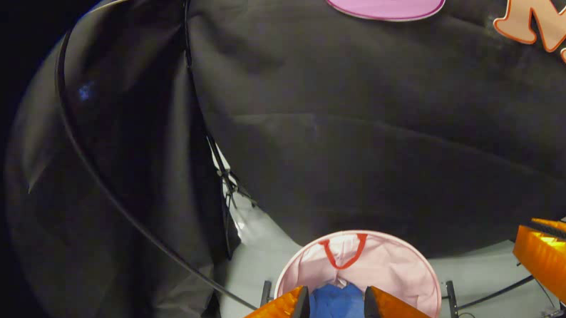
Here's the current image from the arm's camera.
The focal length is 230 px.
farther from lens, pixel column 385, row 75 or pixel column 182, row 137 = pixel column 182, row 137
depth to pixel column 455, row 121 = 0.388 m
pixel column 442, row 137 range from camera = 0.414 m
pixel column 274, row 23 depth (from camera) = 0.441 m
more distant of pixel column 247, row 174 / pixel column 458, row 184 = pixel column 247, row 174
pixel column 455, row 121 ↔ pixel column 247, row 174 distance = 0.557 m
